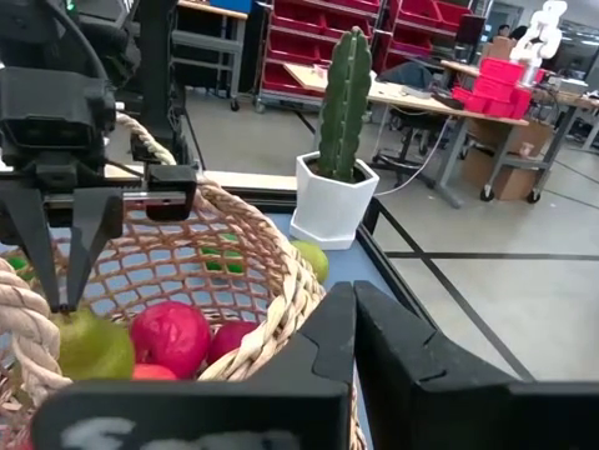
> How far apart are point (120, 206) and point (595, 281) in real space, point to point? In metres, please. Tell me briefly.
3.08 m
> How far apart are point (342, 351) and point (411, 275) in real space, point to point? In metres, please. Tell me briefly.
2.25 m
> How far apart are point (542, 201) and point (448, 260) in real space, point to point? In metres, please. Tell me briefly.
1.83 m
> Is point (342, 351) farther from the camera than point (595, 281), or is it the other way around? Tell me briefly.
Looks like point (595, 281).
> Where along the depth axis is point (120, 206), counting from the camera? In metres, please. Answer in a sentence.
The depth is 0.29 m.
